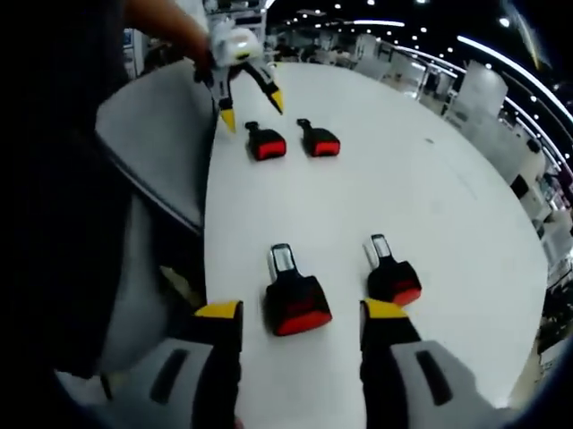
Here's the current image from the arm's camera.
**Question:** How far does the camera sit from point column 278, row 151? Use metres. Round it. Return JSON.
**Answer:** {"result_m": 0.29}

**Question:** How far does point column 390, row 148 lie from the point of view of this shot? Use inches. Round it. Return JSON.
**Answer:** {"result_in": 15}

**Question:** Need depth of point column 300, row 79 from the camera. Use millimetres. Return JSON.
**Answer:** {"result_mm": 727}

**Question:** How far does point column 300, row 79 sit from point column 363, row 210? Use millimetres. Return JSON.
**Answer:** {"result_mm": 810}

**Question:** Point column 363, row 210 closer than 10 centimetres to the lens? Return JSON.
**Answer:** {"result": false}

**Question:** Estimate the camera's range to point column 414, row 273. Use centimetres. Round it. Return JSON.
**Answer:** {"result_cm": 16}

